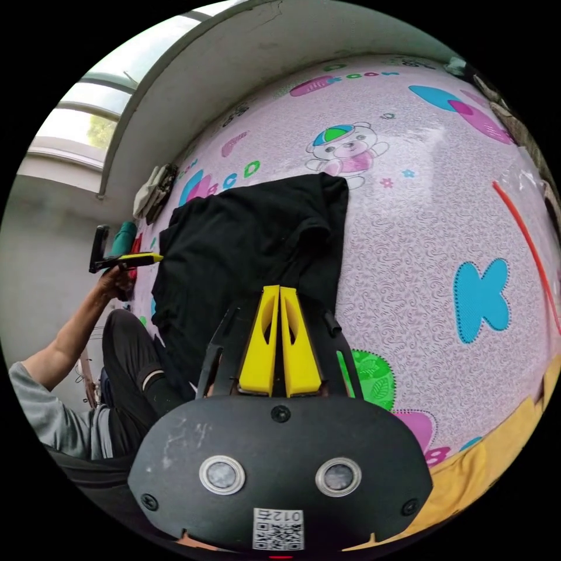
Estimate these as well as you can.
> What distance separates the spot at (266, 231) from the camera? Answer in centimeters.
23.7 cm
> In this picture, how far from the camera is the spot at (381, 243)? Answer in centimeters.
16.1 cm
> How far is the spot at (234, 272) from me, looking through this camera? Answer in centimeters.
25.8 cm
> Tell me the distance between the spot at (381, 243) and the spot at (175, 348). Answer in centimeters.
48.0 cm
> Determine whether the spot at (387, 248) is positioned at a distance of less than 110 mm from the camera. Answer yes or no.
no
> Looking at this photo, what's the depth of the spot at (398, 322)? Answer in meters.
0.143 m
